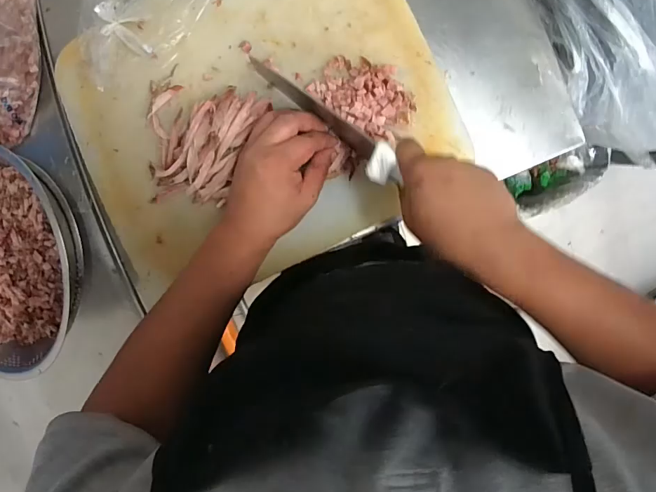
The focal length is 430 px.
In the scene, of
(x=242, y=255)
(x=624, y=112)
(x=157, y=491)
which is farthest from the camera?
(x=624, y=112)

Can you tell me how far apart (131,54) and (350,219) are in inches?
11.58

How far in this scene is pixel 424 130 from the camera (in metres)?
0.43

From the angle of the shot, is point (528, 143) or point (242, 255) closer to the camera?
point (242, 255)

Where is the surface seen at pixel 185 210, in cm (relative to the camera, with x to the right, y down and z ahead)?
(-14.7, -3.6, 42.6)

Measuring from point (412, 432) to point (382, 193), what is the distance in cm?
28.8

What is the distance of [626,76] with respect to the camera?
0.42 meters

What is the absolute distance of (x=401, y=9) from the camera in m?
0.41

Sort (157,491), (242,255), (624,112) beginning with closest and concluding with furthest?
1. (157,491)
2. (242,255)
3. (624,112)

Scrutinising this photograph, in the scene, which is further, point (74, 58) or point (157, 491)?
point (74, 58)

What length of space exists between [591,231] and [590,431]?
138.4 centimetres

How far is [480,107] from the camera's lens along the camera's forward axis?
18.06 inches

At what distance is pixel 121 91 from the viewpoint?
401mm

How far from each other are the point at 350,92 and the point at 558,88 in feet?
0.92

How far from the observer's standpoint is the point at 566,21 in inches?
16.59

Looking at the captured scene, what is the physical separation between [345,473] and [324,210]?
0.28 m

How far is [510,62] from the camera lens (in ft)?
1.50

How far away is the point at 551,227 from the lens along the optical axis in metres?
1.32

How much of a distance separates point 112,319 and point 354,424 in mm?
381

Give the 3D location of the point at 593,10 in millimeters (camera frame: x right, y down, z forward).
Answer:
(322, -288, 396)

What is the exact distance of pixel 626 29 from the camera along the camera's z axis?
38.4 cm

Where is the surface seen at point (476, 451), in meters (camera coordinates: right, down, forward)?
(0.074, 0.104, 0.191)

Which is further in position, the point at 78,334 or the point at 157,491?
the point at 78,334
